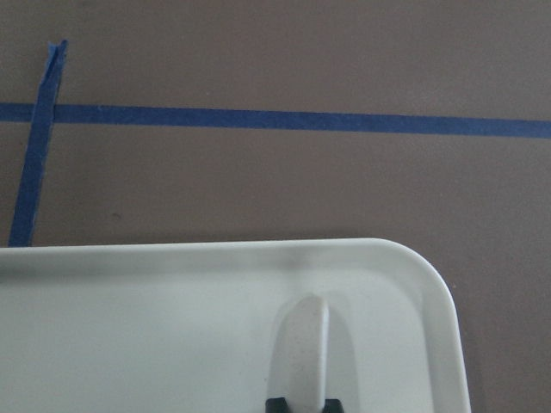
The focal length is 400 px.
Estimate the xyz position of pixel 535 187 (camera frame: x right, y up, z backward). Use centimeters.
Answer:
(12.9, 1.1, -19.9)

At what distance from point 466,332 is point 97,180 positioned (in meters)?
0.181

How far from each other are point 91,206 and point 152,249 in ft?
0.124

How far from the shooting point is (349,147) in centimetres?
19.9

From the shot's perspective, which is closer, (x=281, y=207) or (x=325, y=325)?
(x=325, y=325)

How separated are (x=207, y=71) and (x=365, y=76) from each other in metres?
0.082

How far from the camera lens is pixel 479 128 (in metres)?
0.206

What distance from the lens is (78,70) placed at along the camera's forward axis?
20.1cm

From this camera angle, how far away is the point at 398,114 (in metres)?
0.205

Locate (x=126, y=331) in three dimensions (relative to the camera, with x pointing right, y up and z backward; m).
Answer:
(-0.062, -0.051, -0.167)

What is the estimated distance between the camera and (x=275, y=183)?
0.191 meters

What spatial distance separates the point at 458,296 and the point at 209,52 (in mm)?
171

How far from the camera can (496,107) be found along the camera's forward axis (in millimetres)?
210

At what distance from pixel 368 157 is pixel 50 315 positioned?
0.524ft

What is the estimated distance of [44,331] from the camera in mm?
165

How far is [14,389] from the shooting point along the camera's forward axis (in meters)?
0.158

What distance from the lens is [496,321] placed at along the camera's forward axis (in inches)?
7.06

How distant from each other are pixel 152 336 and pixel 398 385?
105 millimetres

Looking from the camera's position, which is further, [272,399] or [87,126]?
[87,126]

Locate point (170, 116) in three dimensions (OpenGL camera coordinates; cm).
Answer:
(-5.2, 4.5, -19.7)

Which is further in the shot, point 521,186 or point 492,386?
point 521,186
